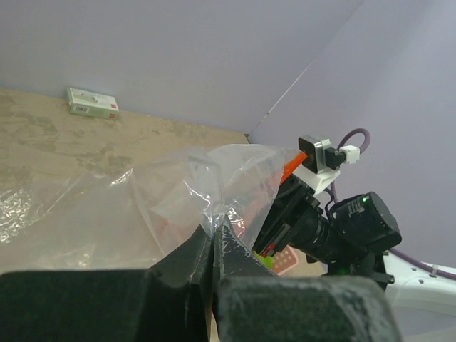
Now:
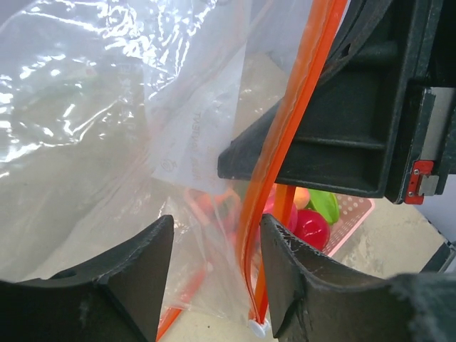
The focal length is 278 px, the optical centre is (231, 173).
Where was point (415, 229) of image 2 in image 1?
hidden
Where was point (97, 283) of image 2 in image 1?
on the gripper
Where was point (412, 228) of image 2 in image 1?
hidden
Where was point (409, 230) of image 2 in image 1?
hidden
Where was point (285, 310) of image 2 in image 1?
on the gripper
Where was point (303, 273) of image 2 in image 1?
on the gripper
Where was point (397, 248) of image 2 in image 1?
hidden
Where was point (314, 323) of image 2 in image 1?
on the gripper
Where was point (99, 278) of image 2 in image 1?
on the gripper
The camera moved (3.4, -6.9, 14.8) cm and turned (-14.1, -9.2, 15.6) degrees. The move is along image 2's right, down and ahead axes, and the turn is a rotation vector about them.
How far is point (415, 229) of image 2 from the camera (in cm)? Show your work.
In image 1: hidden, so can't triangulate
Estimated depth ≈ 61.0 cm
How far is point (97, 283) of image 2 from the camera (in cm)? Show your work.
In image 1: it moves with the camera, so can't triangulate
Estimated depth ≈ 6.3 cm
